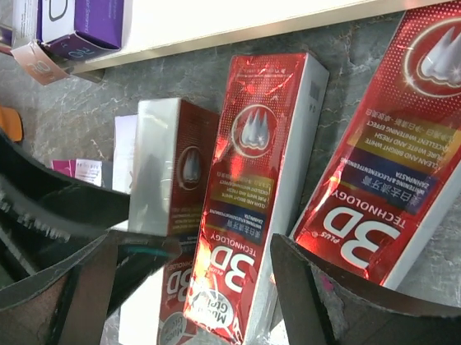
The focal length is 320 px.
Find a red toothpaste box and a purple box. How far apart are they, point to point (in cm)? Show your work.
Red toothpaste box: pixel (275, 90), depth: about 19.9 cm
Purple box: pixel (81, 29), depth: about 22.4 cm
Difference in the image plane: about 14.0 cm
Depth difference = 22.4 - 19.9 = 2.5 cm
Total distance = sqrt(difference in the image plane^2 + depth difference^2) = sqrt(14.0^2 + 2.5^2) = 14.2 cm
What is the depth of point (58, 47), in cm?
24.7
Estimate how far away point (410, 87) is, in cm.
15.5
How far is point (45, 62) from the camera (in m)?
0.267
